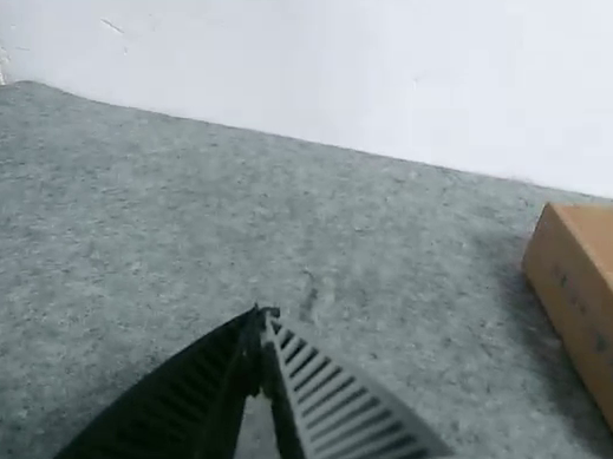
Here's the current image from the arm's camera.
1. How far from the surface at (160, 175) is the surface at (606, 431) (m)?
0.309 m
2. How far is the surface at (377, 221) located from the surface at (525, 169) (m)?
0.146 m
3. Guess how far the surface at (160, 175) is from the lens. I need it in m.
0.386 m
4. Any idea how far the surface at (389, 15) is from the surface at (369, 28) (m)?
0.016 m
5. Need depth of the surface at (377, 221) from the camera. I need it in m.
0.368 m
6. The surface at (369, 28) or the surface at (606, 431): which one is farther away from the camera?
The surface at (369, 28)
